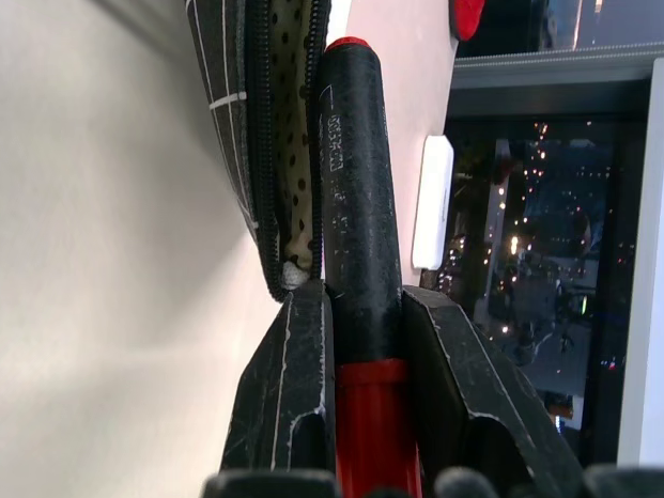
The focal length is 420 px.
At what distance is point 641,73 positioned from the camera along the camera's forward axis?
0.935 meters

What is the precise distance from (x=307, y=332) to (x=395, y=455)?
29 millimetres

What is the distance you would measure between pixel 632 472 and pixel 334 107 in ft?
0.302

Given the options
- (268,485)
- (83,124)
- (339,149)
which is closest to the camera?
(268,485)

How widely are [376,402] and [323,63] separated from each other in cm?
8.8

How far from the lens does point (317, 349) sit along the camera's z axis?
0.221ft

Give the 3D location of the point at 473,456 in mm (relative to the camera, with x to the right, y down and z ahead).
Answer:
(20, 30, 60)

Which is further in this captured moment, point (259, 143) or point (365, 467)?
point (259, 143)

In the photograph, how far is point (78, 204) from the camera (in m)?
0.157

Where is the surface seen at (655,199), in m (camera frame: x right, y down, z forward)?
(0.674, -0.103, 0.875)

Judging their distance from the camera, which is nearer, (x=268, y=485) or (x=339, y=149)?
(x=268, y=485)

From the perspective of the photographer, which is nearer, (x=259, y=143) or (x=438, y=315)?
(x=438, y=315)

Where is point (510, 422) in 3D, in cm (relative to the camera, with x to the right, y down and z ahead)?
(2.4, 2.3, 5.7)

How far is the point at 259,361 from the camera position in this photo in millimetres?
68

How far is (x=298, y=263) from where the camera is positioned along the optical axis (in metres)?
0.142

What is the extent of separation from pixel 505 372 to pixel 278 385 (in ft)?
0.112

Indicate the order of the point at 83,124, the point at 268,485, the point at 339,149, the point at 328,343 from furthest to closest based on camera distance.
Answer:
1. the point at 83,124
2. the point at 339,149
3. the point at 328,343
4. the point at 268,485

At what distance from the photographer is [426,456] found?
0.240 feet

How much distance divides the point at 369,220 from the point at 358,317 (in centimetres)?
2.3

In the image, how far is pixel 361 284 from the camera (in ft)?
0.291

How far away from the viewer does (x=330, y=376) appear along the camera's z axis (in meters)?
0.064

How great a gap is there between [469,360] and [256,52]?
0.344ft

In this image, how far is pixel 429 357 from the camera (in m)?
0.071
